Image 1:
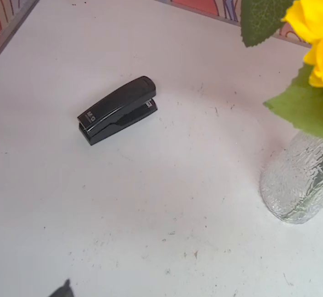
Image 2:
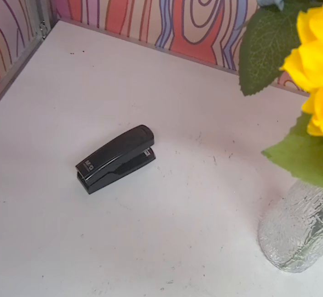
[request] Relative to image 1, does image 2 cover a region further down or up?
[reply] Up
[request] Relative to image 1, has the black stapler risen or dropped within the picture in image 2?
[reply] Dropped
